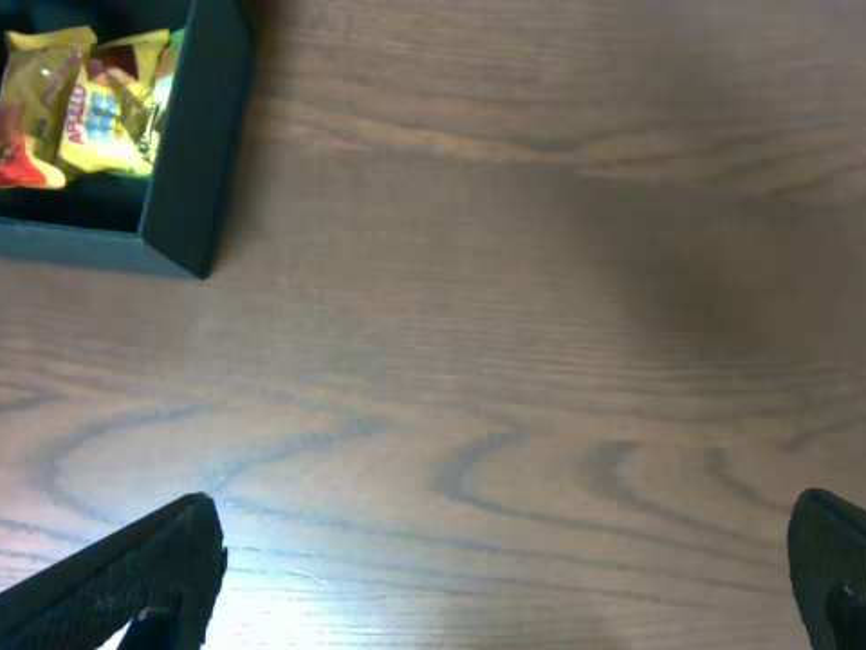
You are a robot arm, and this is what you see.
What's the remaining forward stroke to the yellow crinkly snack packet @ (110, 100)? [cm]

29.8

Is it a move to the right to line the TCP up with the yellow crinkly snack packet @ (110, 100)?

nope

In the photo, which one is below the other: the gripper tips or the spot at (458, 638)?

the spot at (458, 638)

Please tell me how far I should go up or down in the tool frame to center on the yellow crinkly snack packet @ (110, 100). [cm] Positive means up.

4.8

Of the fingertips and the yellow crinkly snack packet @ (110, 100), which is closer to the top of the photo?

the yellow crinkly snack packet @ (110, 100)

